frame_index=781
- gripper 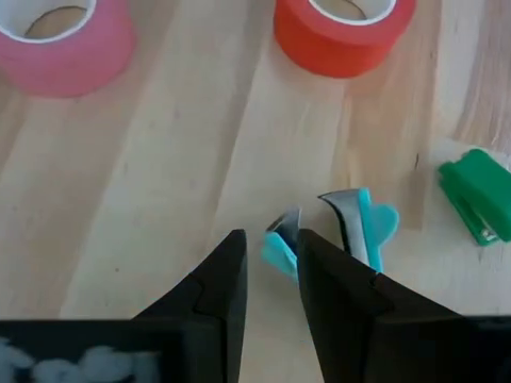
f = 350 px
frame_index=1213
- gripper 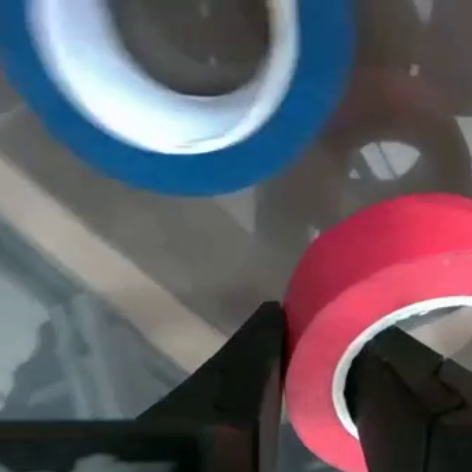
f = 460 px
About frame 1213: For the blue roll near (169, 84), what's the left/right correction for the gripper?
left: 1.4 inches
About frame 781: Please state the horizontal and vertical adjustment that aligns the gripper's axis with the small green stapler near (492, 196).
right: 3.3 inches, up: 0.3 inches
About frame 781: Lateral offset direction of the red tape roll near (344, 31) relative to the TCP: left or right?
right
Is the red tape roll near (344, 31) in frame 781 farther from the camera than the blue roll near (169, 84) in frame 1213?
yes
